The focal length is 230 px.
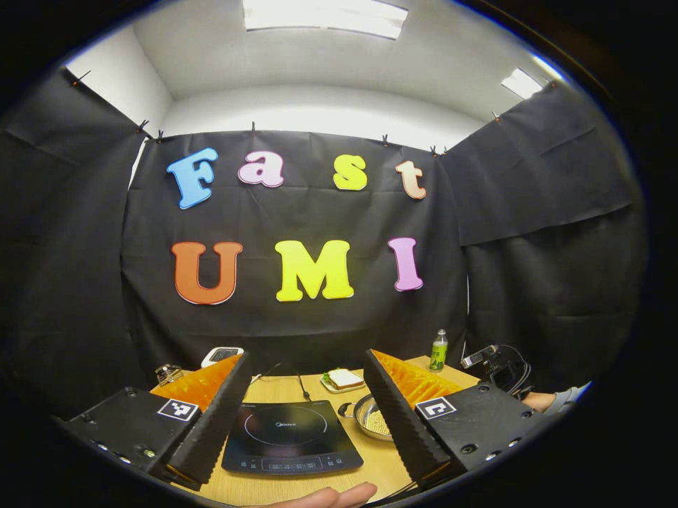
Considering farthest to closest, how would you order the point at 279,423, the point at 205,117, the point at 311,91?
the point at 311,91, the point at 205,117, the point at 279,423

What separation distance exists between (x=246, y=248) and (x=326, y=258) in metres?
0.352

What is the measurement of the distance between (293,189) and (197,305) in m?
0.735

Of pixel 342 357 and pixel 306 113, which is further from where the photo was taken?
pixel 306 113

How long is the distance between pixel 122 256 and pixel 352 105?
5.736 feet

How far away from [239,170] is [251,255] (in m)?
0.488

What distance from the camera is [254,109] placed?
3.567 feet

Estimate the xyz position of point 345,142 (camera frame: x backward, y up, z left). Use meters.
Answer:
(-1.156, 0.724, -0.053)

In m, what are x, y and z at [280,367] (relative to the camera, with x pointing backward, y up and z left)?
(-0.821, -0.552, 0.236)

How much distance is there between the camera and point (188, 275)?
776mm

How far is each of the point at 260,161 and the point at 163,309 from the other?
915 mm

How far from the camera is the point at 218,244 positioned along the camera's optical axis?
0.855 meters

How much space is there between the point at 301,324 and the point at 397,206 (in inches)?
31.73

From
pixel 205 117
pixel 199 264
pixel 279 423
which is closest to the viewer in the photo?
pixel 279 423

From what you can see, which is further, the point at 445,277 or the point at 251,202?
the point at 445,277

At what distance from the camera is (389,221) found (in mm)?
1102

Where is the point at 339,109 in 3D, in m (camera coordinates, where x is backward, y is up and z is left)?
(-1.246, 1.114, -0.039)

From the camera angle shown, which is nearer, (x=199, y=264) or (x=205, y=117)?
(x=199, y=264)

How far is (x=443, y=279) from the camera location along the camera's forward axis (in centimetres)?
110.2

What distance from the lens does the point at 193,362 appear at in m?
0.694

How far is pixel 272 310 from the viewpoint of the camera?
0.874 m

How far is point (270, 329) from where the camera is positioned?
2.783ft

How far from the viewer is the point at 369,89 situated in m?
1.392
